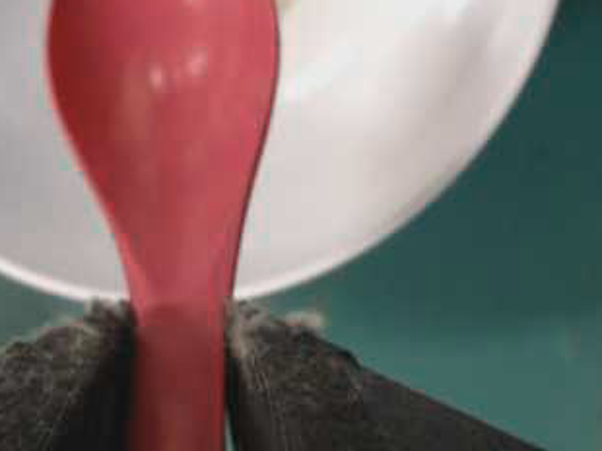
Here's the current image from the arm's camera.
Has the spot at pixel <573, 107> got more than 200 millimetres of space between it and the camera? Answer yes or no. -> yes
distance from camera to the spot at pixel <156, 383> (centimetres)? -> I'd estimate 15.5 centimetres.
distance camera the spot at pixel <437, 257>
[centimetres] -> Roughly 30.3 centimetres.
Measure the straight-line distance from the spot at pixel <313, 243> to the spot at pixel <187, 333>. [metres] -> I get 0.097 metres.
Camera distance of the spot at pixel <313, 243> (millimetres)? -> That's 254 millimetres.
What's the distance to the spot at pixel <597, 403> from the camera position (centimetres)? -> Close to 29.9 centimetres.
